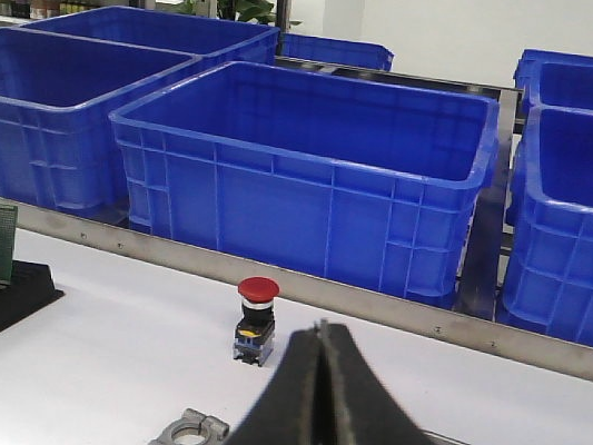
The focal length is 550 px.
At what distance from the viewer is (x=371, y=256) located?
1.961 ft

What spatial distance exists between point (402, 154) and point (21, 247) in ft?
1.799

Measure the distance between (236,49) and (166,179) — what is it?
44.8 cm

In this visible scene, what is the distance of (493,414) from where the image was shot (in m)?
0.490

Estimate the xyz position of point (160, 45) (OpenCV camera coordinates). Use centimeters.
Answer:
(-31.8, -41.6, 129.8)

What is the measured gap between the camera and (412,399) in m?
0.498

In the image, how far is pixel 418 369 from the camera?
540 mm

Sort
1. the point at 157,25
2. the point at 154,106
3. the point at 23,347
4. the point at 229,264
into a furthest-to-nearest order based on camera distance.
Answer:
the point at 157,25
the point at 154,106
the point at 229,264
the point at 23,347

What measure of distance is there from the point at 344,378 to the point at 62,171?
69.6cm

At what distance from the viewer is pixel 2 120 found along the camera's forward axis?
0.697 meters

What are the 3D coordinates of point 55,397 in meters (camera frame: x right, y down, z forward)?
(-0.200, 0.145, 0.464)

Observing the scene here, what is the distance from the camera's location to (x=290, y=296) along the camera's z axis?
64.7 cm

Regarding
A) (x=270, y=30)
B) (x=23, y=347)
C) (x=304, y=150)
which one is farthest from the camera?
(x=270, y=30)

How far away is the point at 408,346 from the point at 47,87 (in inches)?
34.10

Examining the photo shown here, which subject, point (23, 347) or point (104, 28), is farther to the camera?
point (104, 28)

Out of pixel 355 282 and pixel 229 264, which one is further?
pixel 229 264

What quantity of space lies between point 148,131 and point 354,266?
0.278m

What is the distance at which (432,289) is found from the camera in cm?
59.1

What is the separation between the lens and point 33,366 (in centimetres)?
49.9

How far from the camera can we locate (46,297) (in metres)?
0.591

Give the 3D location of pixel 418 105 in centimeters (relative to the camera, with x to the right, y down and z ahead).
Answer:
(18.2, -17.5, 81.1)

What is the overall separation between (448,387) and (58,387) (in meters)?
0.349

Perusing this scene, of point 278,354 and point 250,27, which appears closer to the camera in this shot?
point 278,354
